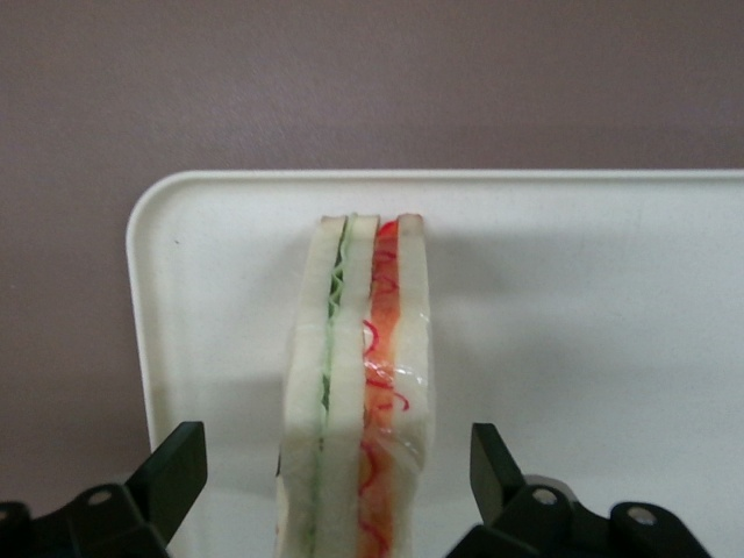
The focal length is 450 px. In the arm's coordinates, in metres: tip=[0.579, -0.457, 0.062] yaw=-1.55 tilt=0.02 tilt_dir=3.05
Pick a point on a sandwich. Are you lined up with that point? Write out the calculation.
Sandwich: pixel (359, 407)
Spot straight below the gripper: (341, 429)
Error right in the image ≈ 0.008 m
Error up in the image ≈ 0.018 m
Image right, in the arm's axes = (cos(yaw), sin(yaw)) = (cos(-1.55), sin(-1.55)) = (0.021, -1.000)
Image up, in the arm's axes = (-sin(yaw), cos(yaw)) = (1.000, 0.021)
Move = error right · image right + error up · image up = 0.008 · (0.021, -1.000) + 0.018 · (1.000, 0.021) = (0.018, -0.008) m
New position = tip + move = (0.579, -0.457) + (0.018, -0.008) = (0.597, -0.465) m
Distance to move = √(0.018² + (-0.008)²) = 0.01970 m
Lined up (within 0.02 m)? 0.01970 < 0.02, so yes
